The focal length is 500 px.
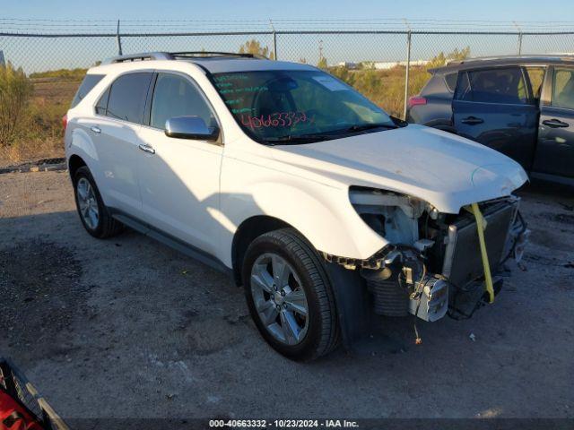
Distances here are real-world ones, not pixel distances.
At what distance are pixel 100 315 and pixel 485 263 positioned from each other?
2.79 meters

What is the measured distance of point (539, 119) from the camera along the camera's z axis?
6.08m

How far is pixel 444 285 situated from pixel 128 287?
2.75m

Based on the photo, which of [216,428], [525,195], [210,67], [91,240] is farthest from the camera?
[525,195]

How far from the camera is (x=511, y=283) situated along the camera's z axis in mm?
4262

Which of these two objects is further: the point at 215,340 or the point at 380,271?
the point at 215,340

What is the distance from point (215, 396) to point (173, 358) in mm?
510

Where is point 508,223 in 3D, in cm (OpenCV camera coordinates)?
(142, 5, 324)

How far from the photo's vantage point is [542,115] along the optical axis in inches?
239

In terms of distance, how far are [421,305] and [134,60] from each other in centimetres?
379

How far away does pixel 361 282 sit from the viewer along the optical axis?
2.88 meters

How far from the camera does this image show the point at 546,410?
2.77 metres

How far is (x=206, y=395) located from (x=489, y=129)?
512 centimetres

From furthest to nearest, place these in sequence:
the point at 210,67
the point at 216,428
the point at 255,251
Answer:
the point at 210,67 > the point at 255,251 > the point at 216,428

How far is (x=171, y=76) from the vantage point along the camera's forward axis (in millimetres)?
4074

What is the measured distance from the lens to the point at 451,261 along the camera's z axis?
278 cm

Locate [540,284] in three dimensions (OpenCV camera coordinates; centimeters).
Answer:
(213, 58, 423)

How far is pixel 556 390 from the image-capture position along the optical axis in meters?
2.93

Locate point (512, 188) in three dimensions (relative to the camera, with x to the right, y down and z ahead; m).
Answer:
(1.42, -0.17, 3.16)

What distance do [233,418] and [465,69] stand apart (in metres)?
5.90

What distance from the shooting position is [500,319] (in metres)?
3.71

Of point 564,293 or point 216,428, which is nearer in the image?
point 216,428
